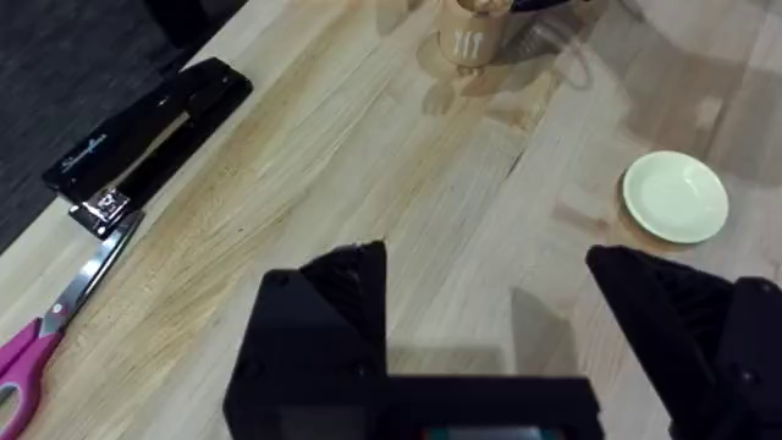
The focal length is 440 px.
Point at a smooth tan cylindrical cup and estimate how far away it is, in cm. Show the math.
Position in the image: (471, 28)
Edge pixels: (439, 26), (501, 40)
Span in pixels = √((501 - 439)² + (40 - 26)²) = 64 px
Actual span ≈ 5.6 cm
Depth = focal length × actual span / span in pixels = 440 × 5.6 / 64 = 38.5 cm
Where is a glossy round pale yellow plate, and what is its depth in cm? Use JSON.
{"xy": [675, 194], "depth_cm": 36.0}
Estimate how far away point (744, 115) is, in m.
0.392
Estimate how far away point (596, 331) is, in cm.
32.5
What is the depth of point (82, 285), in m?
0.340
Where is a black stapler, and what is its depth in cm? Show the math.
Position in the image: (113, 171)
Edge pixels: (127, 109), (177, 169)
Span in pixels = √((177 - 127)² + (169 - 109)²) = 78 px
Actual span ≈ 6.1 cm
Depth = focal length × actual span / span in pixels = 440 × 6.1 / 78 = 34.4 cm
